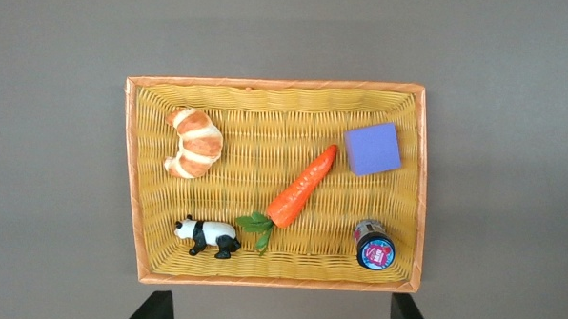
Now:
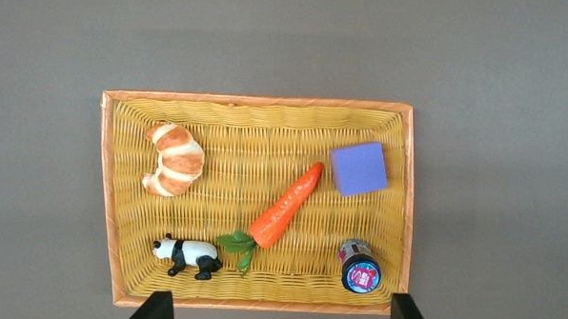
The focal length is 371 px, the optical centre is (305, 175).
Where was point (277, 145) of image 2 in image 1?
[293, 128]
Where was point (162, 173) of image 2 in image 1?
[183, 156]
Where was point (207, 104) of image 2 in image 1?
[225, 88]
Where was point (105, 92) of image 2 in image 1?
[129, 79]
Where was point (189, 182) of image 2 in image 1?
[208, 164]
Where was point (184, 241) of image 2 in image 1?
[204, 222]
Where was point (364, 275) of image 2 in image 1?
[379, 252]
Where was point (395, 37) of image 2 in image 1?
[407, 20]
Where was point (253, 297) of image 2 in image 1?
[270, 275]
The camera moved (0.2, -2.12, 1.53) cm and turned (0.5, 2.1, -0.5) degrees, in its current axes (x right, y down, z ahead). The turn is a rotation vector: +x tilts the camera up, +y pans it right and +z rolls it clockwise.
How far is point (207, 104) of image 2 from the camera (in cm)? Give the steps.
Same point in image 1: (225, 88)
Lens distortion: small
Corrected for the turn = (225, 88) rotated by (-0.5, -2.1, 0.5) degrees = (212, 90)
Parallax in y = 90 - 104 = -14 px
Pixels from centre = 90 - 175 = -85 px
Depth = (focal length × move down - pixels from centre × move ahead) / parallax = (371 × (-2.12) - (-85) × 1.53) / (-14) = (-786.52 - (-130.05)) / (-14) = -656.47 / (-14) = 46.9 cm
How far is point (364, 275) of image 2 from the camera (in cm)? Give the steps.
Same point in image 1: (379, 252)
Lens distortion: small
Corrected for the turn = (379, 252) rotated by (-0.5, -2.1, 0.5) degrees = (364, 255)
Parallax in y = 255 - 275 = -20 px
Pixels from centre = 255 - 175 = 80 px
Depth = (focal length × move down - pixels from centre × move ahead) / parallax = (371 × (-2.12) - 80 × 1.53) / (-20) = (-786.52 - 122.4) / (-20) = -908.92 / (-20) = 45.4 cm
